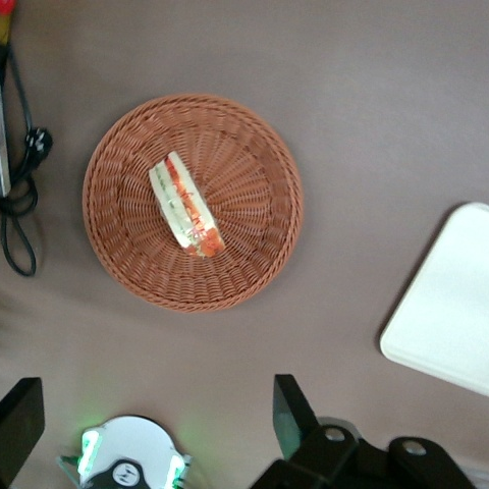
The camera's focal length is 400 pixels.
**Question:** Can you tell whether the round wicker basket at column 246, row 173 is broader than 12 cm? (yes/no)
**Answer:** yes

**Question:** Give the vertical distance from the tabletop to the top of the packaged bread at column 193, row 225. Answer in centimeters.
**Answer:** 13.0

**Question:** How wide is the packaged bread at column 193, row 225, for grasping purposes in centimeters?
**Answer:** 5.2

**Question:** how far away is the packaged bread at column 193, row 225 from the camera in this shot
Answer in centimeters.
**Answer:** 46.0

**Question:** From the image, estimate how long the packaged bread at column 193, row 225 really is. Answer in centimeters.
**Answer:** 14.2

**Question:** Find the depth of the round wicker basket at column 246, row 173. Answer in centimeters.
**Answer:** 54.5

